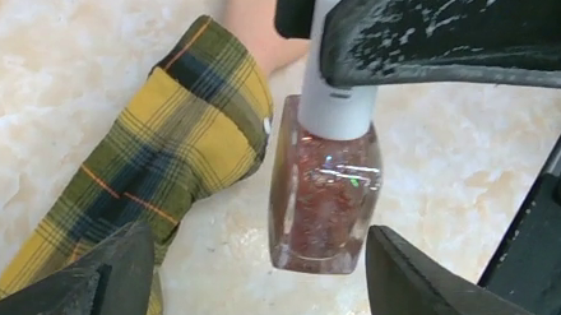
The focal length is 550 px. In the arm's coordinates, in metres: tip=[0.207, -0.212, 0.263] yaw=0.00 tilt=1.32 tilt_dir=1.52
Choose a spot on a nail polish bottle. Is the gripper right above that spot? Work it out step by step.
Nail polish bottle: at (327, 167)
Spot straight below the gripper: (255, 240)
Error right in the image ≈ 0.008 m
Error up in the image ≈ 0.004 m
Image right, in the arm's axes = (cos(yaw), sin(yaw)) = (cos(0.00), sin(0.00)) = (1.000, 0.000)
Image up, in the arm's axes = (-sin(yaw), cos(yaw)) = (0.000, 1.000)
Move = error right × image right + error up × image up = 0.008 × (1.000, 0.000) + 0.004 × (0.000, 1.000) = (0.008, 0.004) m
Target = tip + move = (0.207, -0.212) + (0.008, 0.004) = (0.215, -0.208) m
Length of the move = √(0.008² + 0.004²) = 0.009 m
Lined up (within 0.02 m)? 0.009 < 0.02, so yes
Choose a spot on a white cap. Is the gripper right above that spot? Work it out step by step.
White cap: at (334, 107)
Spot straight below the gripper: (255, 240)
Error right in the image ≈ 0.007 m
Error up in the image ≈ 0.013 m
Image right, in the arm's axes = (cos(yaw), sin(yaw)) = (cos(0.00), sin(0.00)) = (1.000, 0.000)
Image up, in the arm's axes = (-sin(yaw), cos(yaw)) = (0.000, 1.000)
Move = error right × image right + error up × image up = 0.007 × (1.000, 0.000) + 0.013 × (0.000, 1.000) = (0.007, 0.013) m
Target = tip + move = (0.207, -0.212) + (0.007, 0.013) = (0.214, -0.199) m
Length of the move = √(0.007² + 0.013²) = 0.015 m
Lined up (within 0.02 m)? 0.015 < 0.02, so yes
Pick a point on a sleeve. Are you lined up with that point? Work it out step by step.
Sleeve: at (180, 148)
Spot straight below the gripper: (255, 240)
Error right in the image ≈ -0.013 m
Error up in the image ≈ 0.121 m
Image right, in the arm's axes = (cos(yaw), sin(yaw)) = (cos(0.00), sin(0.00)) = (1.000, 0.000)
Image up, in the arm's axes = (-sin(yaw), cos(yaw)) = (0.000, 1.000)
Move = error right × image right + error up × image up = -0.013 × (1.000, 0.000) + 0.121 × (0.000, 1.000) = (-0.013, 0.121) m
Target = tip + move = (0.207, -0.212) + (-0.013, 0.121) = (0.194, -0.091) m
Length of the move = √((-0.013)² + 0.121²) = 0.122 m
Lined up (within 0.02 m)? 0.122 ≥ 0.02, so no
